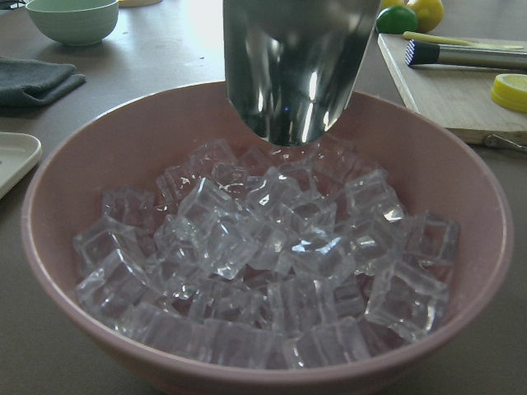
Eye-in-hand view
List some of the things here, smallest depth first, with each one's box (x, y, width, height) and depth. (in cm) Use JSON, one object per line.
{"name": "clear ice cube", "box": [283, 317, 88, 52], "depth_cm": 14.2}
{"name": "clear ice cube", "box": [201, 319, 74, 50], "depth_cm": 14.3}
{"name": "clear ice cube", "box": [75, 249, 74, 79], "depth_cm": 16.0}
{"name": "pink bowl", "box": [22, 82, 491, 313], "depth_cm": 23.8}
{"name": "clear ice cube", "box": [189, 139, 48, 37], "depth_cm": 25.5}
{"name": "white tray", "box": [0, 132, 42, 67], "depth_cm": 34.9}
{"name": "yellow lemon slice", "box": [491, 74, 36, 38], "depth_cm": 40.8}
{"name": "wooden cutting board", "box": [378, 35, 149, 110], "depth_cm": 43.0}
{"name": "dark gray cloth", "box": [0, 57, 86, 50], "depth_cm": 44.6}
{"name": "light green bowl", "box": [26, 0, 93, 45], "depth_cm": 55.6}
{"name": "green lime", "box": [376, 6, 42, 29], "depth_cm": 62.6}

